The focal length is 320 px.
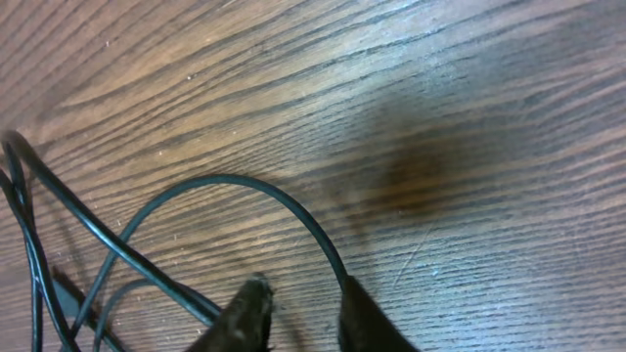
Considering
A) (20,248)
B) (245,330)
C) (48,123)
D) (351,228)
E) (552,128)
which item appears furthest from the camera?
(20,248)

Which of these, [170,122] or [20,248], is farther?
[20,248]

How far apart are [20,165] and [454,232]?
225 millimetres

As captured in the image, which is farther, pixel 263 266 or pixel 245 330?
pixel 263 266

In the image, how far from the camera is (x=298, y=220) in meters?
0.133

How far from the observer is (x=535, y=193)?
0.347ft

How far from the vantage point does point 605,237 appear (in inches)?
4.02

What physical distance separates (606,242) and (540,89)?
54mm

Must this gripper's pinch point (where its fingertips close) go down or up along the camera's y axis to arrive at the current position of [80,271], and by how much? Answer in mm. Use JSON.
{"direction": "down", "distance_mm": 20}

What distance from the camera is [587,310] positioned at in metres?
0.107

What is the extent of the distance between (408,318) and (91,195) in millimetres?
167

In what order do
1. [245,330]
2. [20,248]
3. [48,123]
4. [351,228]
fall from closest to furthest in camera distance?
1. [245,330]
2. [351,228]
3. [48,123]
4. [20,248]

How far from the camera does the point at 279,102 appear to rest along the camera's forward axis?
4.98 inches

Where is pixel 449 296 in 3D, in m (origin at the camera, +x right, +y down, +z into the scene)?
(0.053, 0.047, 0.120)

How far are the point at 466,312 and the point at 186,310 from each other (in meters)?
0.130

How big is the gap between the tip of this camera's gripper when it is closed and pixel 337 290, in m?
0.043

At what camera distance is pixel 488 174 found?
10.9cm

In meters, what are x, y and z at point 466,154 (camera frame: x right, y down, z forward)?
(0.054, -0.007, 0.110)

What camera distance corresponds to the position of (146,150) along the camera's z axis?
15.0 centimetres

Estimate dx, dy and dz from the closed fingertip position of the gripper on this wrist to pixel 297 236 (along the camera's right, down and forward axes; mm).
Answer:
(-5, -9, 40)

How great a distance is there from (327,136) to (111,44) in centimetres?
11.0

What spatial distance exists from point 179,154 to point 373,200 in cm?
8.9

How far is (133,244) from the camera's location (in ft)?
0.536

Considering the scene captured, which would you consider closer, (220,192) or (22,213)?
(220,192)

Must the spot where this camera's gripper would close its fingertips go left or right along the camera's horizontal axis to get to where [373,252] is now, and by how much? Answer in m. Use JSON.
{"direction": "right", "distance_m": 0.025}

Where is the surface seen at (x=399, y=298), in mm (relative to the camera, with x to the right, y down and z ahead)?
(36, 50, 127)

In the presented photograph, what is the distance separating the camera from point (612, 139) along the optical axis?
0.097 metres
